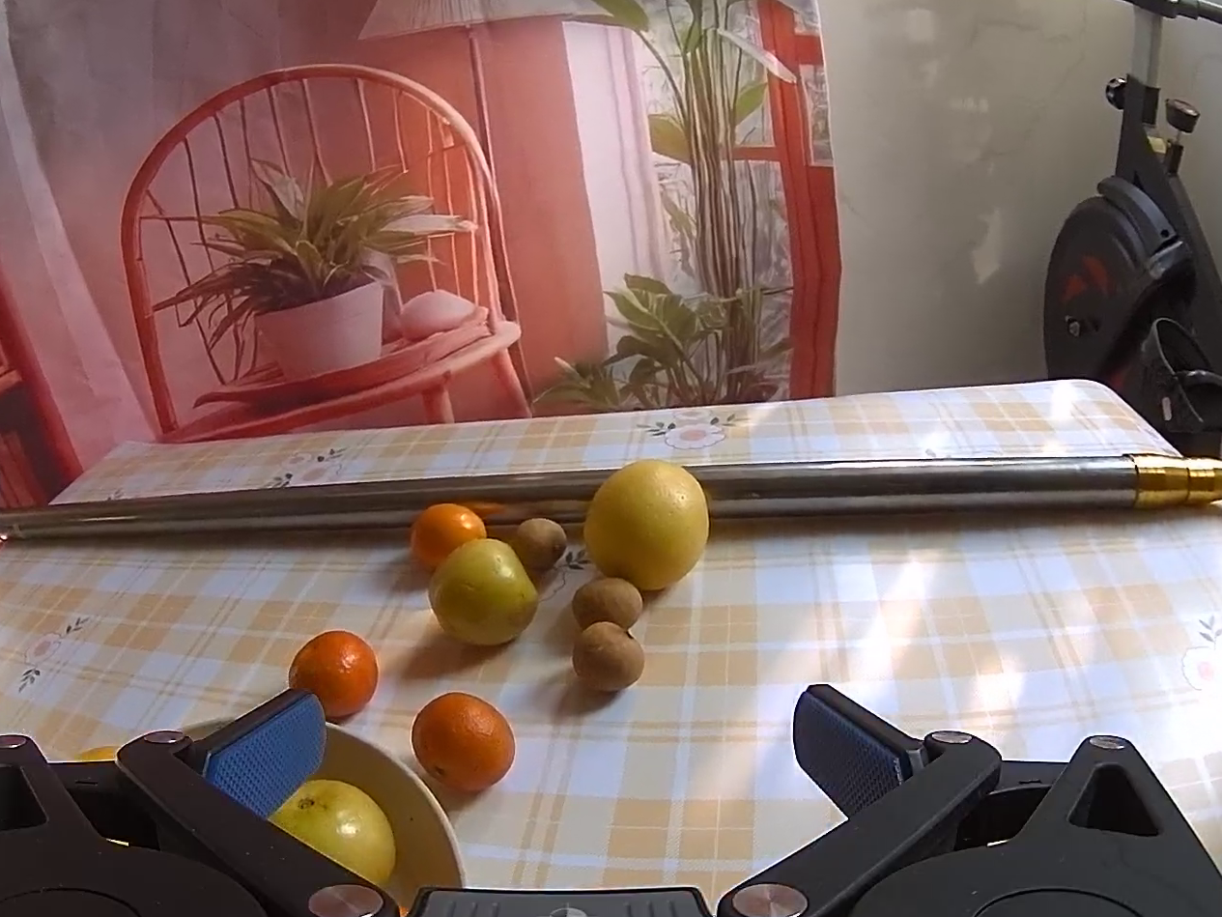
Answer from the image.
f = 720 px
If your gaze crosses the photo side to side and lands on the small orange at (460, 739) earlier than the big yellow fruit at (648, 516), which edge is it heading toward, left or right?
right

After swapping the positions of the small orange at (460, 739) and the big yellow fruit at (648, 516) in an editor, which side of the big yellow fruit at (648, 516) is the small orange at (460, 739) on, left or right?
right

